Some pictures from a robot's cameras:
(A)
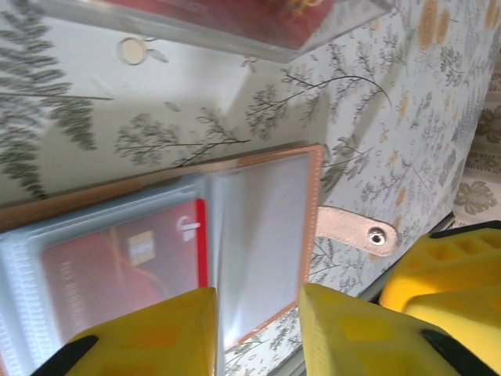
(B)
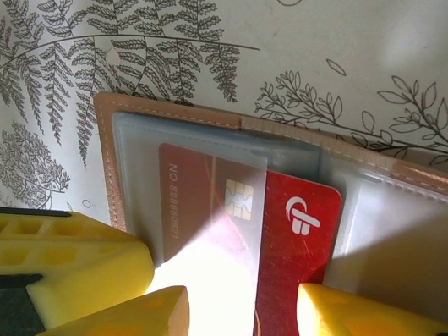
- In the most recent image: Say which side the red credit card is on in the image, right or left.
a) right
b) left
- a
